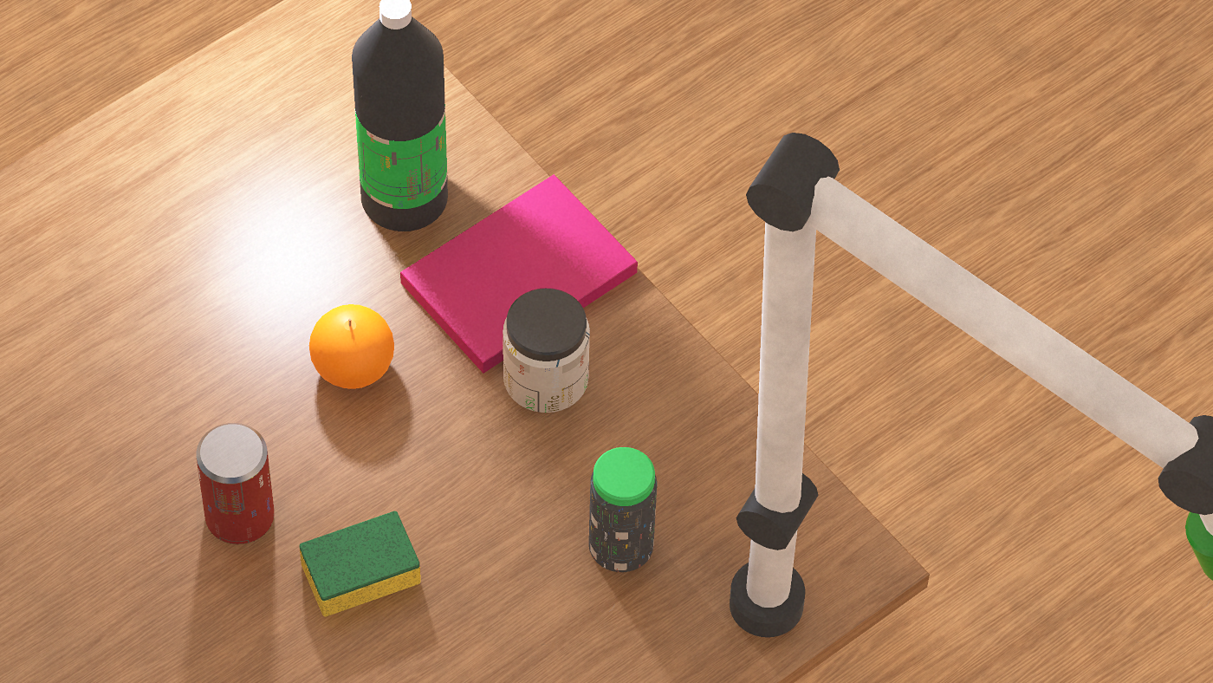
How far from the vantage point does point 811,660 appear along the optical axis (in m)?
3.529

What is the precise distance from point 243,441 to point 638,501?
0.372 metres

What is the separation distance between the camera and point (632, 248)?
462.0cm

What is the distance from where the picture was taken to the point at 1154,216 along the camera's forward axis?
15.287 ft

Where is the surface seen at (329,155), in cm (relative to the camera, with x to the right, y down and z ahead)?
(-28.1, -18.9, 382.5)

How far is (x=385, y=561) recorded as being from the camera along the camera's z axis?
3.529m

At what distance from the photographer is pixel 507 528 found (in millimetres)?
3594

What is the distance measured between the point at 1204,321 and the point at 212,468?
5.092 feet

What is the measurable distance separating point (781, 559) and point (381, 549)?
38.3cm

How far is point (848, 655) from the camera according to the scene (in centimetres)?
432.1

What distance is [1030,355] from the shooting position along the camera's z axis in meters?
2.950

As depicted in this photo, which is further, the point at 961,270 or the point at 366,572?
the point at 366,572

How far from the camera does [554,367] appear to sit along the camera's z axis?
3.590 meters

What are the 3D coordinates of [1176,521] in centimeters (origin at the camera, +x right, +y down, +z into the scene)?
(67.0, 21.1, 442.5)

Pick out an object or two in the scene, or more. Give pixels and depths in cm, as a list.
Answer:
- jar (546,350): 357.6 cm
- bottle (400,120): 361.7 cm

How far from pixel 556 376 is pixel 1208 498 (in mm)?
847

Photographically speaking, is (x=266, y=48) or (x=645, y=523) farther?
(x=266, y=48)

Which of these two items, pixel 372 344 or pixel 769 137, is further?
pixel 769 137
